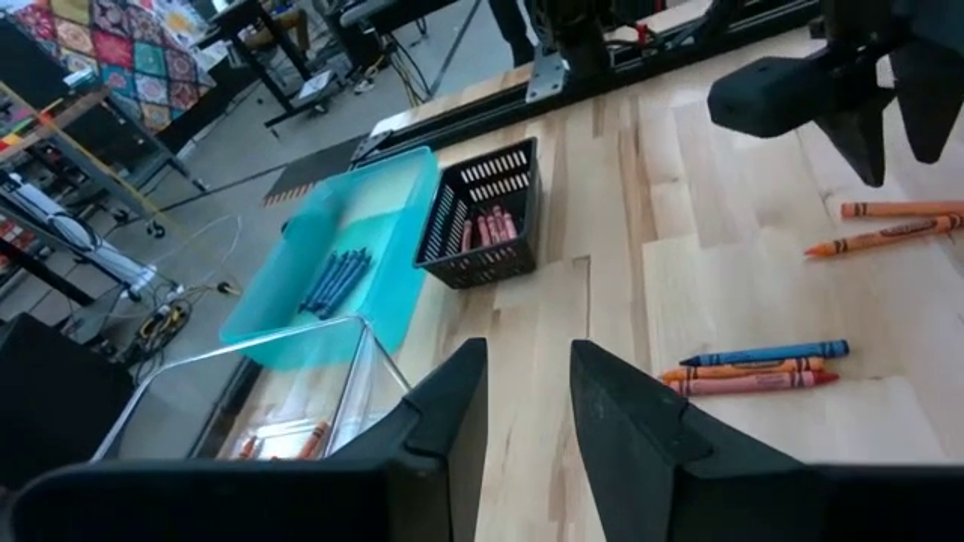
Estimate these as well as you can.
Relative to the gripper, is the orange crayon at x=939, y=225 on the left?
no
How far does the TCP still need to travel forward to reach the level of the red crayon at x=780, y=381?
approx. 14.5cm
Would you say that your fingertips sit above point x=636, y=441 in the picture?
yes
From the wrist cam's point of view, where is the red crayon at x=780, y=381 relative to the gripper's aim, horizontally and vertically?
15.9cm right and 9.7cm down
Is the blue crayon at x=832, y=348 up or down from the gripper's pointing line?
down
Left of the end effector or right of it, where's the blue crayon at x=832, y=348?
right
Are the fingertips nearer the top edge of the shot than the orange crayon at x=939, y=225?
no
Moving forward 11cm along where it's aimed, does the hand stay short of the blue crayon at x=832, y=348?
yes
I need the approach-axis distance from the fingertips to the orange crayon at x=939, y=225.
approx. 19.7cm
